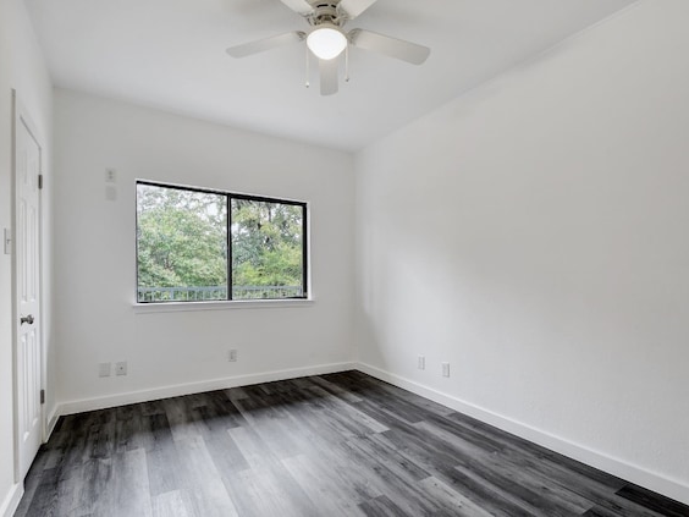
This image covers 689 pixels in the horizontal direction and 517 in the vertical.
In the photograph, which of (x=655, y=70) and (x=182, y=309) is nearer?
(x=655, y=70)

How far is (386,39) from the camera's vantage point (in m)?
1.96

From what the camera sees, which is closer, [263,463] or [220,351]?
[263,463]

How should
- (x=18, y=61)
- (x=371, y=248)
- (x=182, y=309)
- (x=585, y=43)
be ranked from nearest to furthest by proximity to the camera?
1. (x=18, y=61)
2. (x=585, y=43)
3. (x=182, y=309)
4. (x=371, y=248)

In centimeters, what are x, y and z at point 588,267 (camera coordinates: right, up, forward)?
(148, -5, 228)

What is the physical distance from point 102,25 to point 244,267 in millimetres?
2255

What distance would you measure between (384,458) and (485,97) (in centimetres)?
272

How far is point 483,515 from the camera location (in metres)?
1.75

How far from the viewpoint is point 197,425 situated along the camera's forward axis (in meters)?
2.65

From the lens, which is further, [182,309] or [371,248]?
[371,248]

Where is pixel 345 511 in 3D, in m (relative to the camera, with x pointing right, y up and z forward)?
(0.00, -1.22, 1.75)

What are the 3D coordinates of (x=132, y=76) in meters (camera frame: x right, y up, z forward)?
(-1.60, 1.37, 2.66)

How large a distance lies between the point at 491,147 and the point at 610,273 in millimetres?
1223

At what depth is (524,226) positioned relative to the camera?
2.62m

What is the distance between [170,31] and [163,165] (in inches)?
52.5

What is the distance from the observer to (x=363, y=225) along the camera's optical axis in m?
4.24

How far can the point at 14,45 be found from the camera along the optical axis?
178cm

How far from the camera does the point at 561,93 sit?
2.42 meters

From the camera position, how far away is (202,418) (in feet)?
9.11

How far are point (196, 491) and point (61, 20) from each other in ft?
9.16

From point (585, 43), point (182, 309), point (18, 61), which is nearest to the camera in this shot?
point (18, 61)

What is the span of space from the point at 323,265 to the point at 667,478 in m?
3.12

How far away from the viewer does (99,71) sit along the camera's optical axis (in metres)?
2.58
